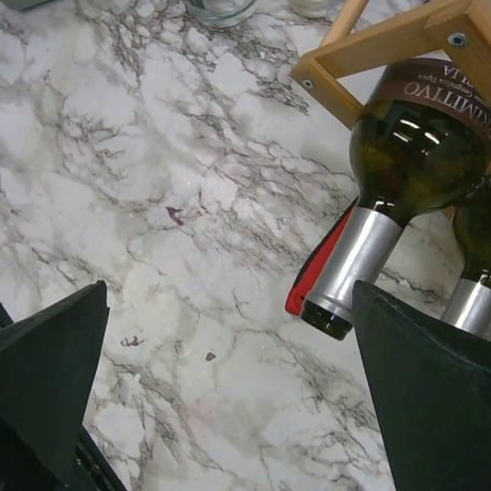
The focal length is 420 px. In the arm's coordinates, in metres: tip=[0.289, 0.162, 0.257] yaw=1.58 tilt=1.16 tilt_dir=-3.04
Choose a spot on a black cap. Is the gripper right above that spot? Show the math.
Black cap: pixel (313, 314)
Spot straight below the gripper: (302, 332)
Error right in the picture: about 0.023 m
Error up in the picture: about 0.000 m
Picture right, in the arm's axes = (cos(yaw), sin(yaw)) = (cos(1.58), sin(1.58)) = (-0.009, 1.000)
Picture up, in the arm's axes = (-sin(yaw), cos(yaw)) = (-1.000, -0.009)
Move = error right * picture right + error up * picture up = 0.023 * (-0.009, 1.000) + 0.000 * (-1.000, -0.009) = (0.000, 0.023) m
Target = tip + move = (0.289, 0.162) + (0.000, 0.023) = (0.289, 0.185) m
Distance to move = sqrt(0.000^2 + 0.023^2) = 0.023 m
Lined up (within 0.02 m)? 0.023 >= 0.02, so no
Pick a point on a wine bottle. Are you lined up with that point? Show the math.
Wine bottle: pixel (425, 139)
Spot straight below the gripper: (302, 332)
Error right in the picture: about 0.085 m
Error up in the picture: about 0.080 m
Picture right, in the arm's axes = (cos(yaw), sin(yaw)) = (cos(1.58), sin(1.58)) = (-0.009, 1.000)
Picture up, in the arm's axes = (-sin(yaw), cos(yaw)) = (-1.000, -0.009)
Move = error right * picture right + error up * picture up = 0.085 * (-0.009, 1.000) + 0.080 * (-1.000, -0.009) = (-0.081, 0.084) m
Target = tip + move = (0.289, 0.162) + (-0.081, 0.084) = (0.208, 0.246) m
Distance to move = sqrt((-0.081)^2 + 0.084^2) = 0.117 m
Lined up (within 0.02 m)? 0.117 >= 0.02, so no
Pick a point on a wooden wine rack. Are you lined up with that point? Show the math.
Wooden wine rack: pixel (458, 24)
Spot straight below the gripper: (302, 332)
Error right in the picture: about 0.091 m
Error up in the picture: about 0.097 m
Picture right, in the arm's axes = (cos(yaw), sin(yaw)) = (cos(1.58), sin(1.58)) = (-0.009, 1.000)
Picture up, in the arm's axes = (-sin(yaw), cos(yaw)) = (-1.000, -0.009)
Move = error right * picture right + error up * picture up = 0.091 * (-0.009, 1.000) + 0.097 * (-1.000, -0.009) = (-0.098, 0.090) m
Target = tip + move = (0.289, 0.162) + (-0.098, 0.090) = (0.191, 0.252) m
Distance to move = sqrt((-0.098)^2 + 0.090^2) = 0.133 m
Lined up (within 0.02 m)? 0.133 >= 0.02, so no
